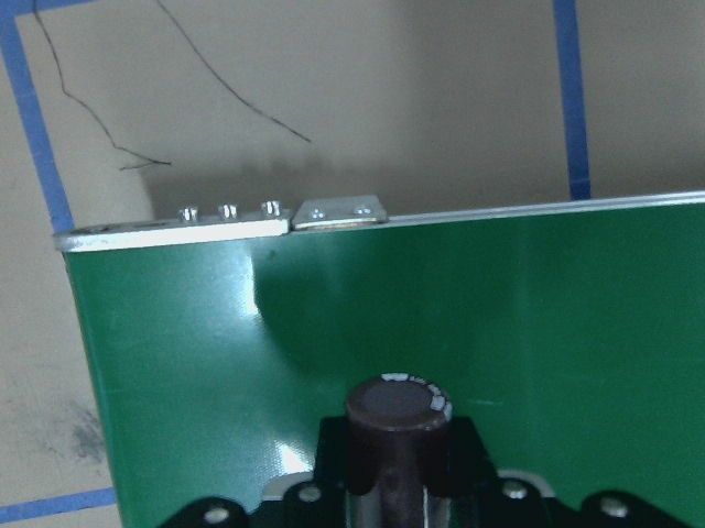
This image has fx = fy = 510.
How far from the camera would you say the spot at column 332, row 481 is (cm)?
12 centimeters or so.

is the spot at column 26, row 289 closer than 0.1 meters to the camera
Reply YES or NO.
NO

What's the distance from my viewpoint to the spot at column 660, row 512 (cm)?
That's 10 centimeters.

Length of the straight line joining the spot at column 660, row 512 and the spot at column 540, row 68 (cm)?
It comes to 19 centimeters.

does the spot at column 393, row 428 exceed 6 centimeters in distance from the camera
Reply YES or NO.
YES

